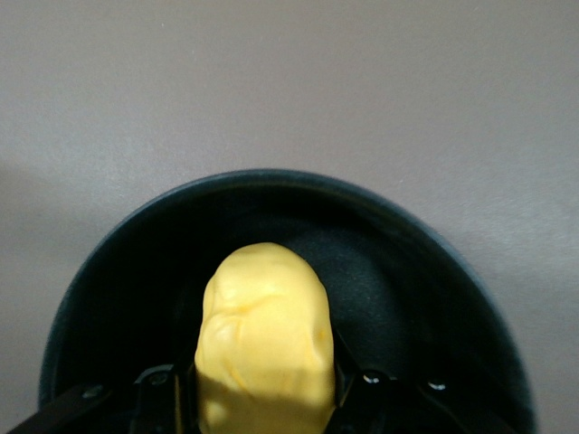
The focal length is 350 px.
farther from camera: the surface at (300, 353) or the surface at (265, 204)?
=> surface at (265, 204)
Depth of the potato at (264, 339) from the viewer? Report lengths in cm. Roughly is fine. Number only.
=> 12
how far away is the surface at (317, 416) from the camera in this shot
Report lengths in cm. Roughly is fine. Number only.
=> 12
Work out which of the surface at (119, 285) and the surface at (269, 395) is closer to the camera.
=> surface at (269, 395)
In terms of distance from the camera, by what margin does the surface at (558, 260) exceed the surface at (510, 353)? Report lengths in cm. Roughly is fine. Number only.
=> 7
